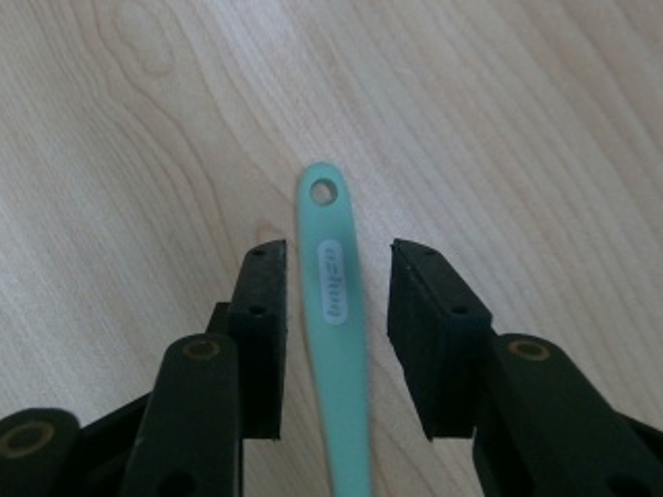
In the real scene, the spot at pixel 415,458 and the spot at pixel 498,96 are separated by 11.6 cm, point to point.
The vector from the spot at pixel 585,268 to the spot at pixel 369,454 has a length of 9.0 cm.
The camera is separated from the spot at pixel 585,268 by 14.7 cm.
